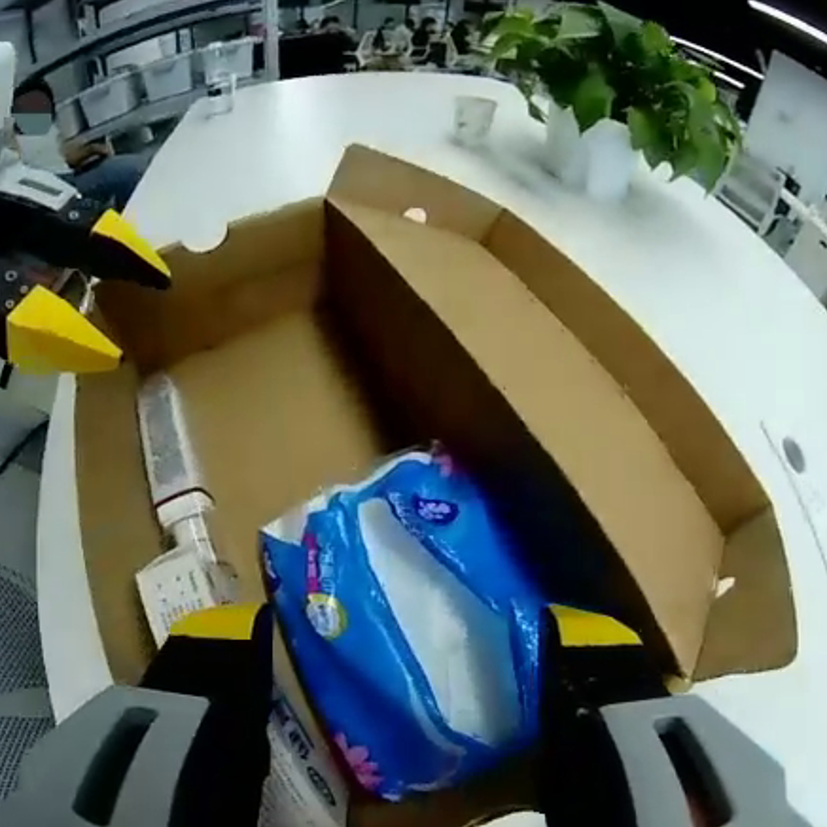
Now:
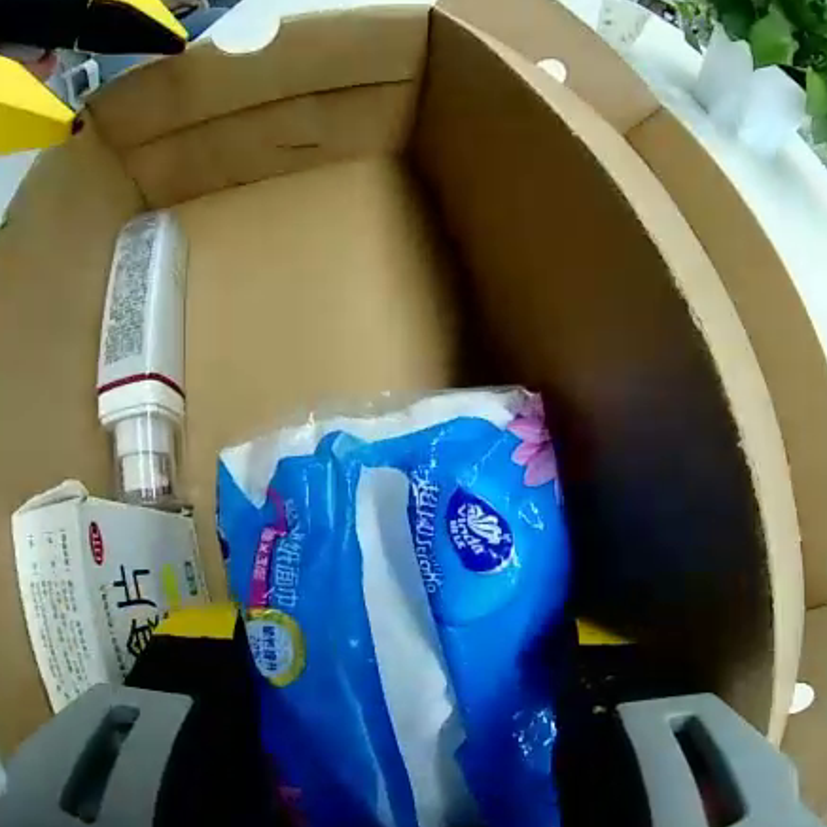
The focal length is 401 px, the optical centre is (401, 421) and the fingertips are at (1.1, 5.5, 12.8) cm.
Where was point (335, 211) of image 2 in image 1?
[283, 352]
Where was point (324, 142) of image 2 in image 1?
[264, 306]
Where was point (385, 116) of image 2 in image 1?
[304, 277]
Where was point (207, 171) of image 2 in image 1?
[184, 342]
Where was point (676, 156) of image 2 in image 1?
[520, 246]
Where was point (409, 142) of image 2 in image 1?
[324, 291]
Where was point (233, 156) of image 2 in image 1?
[202, 328]
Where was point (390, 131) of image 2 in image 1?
[309, 286]
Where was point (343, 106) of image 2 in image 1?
[274, 277]
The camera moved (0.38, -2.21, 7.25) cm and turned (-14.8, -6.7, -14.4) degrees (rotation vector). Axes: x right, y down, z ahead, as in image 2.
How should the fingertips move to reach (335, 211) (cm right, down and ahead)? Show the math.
Match in image 1: (283, 352)
Lens distortion: too large to triangulate
Depth by eye ~ 16.3 cm
Right of the camera ~ -3.0 cm
Down from the camera ~ -9.6 cm
From the fingertips = (right, down, depth) - fingertips = (-3.0, -9.6, 16.3) - (1.1, 5.5, 12.8) = (-4.1, -15.1, 3.5) cm
Would the fingertips close on that exact spot? no
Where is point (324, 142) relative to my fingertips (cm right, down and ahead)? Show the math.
Match in image 1: (264, 306)
Lens distortion: too large to triangulate
Depth by eye ~ 15.7 cm
Right of the camera ~ -3.7 cm
Down from the camera ~ -13.5 cm
From the fingertips = (right, down, depth) - fingertips = (-3.7, -13.5, 15.7) - (1.1, 5.5, 12.8) = (-4.8, -19.0, 2.9) cm
Would the fingertips close on that exact spot? no
